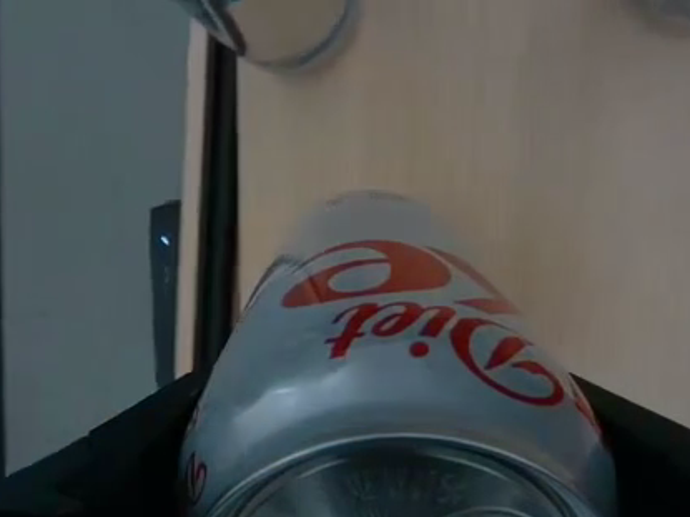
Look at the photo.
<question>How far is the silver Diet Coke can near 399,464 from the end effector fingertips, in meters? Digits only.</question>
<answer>0.055</answer>
